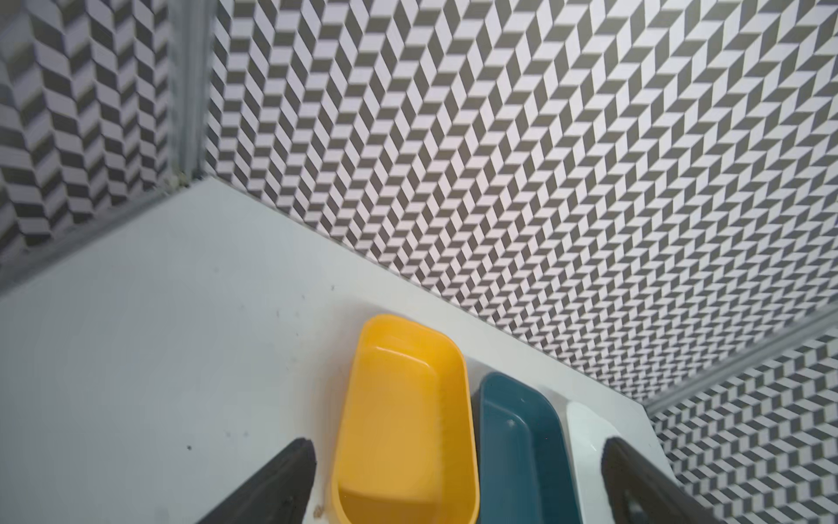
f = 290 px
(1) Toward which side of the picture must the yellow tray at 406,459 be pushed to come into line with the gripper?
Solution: Right
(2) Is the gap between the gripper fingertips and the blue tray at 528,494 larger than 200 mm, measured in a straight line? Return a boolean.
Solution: True
